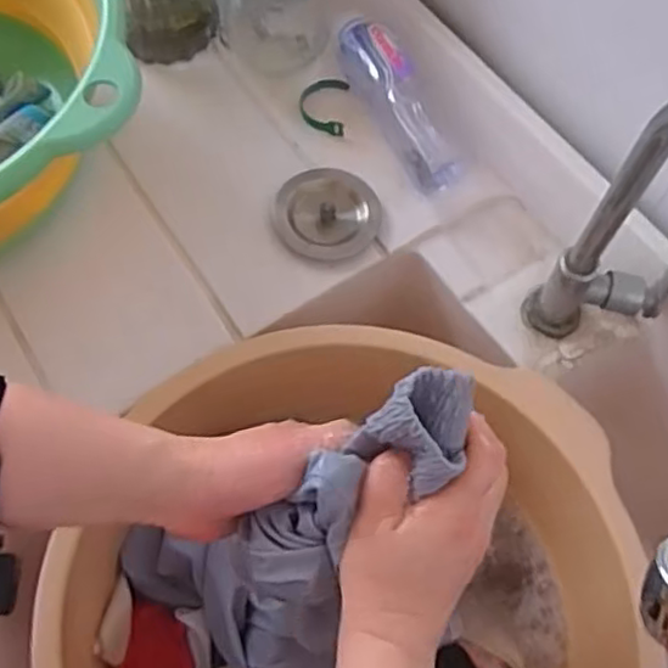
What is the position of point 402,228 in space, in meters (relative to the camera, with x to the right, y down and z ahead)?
(0.055, -0.086, 0.621)

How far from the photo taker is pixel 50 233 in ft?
1.951

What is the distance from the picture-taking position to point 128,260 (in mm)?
614

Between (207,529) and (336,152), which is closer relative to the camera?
(207,529)

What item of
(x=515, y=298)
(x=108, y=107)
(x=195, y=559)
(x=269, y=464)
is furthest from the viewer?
(x=515, y=298)

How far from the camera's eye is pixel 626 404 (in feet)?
2.359

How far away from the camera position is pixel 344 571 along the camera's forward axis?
1.301ft

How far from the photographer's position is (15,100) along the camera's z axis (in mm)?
620

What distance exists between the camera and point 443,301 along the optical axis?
1.987 feet

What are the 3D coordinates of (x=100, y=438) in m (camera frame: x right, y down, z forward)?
(-0.119, 0.053, 0.391)

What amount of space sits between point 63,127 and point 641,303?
1.340 feet

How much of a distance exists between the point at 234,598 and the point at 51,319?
258mm

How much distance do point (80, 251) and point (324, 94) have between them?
0.255 metres

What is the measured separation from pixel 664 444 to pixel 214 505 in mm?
480

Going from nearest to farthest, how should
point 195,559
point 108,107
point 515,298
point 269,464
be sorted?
1. point 269,464
2. point 108,107
3. point 195,559
4. point 515,298

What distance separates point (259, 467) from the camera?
40.3 centimetres

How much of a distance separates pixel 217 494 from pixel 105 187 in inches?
11.89

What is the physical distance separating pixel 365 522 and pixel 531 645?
0.253m

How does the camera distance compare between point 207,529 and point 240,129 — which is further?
point 240,129

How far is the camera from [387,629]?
37.9 cm

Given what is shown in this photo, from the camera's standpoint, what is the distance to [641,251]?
22.16 inches

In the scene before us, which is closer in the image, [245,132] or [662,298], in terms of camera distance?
[662,298]

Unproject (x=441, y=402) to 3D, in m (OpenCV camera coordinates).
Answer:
(0.053, 0.034, 0.385)
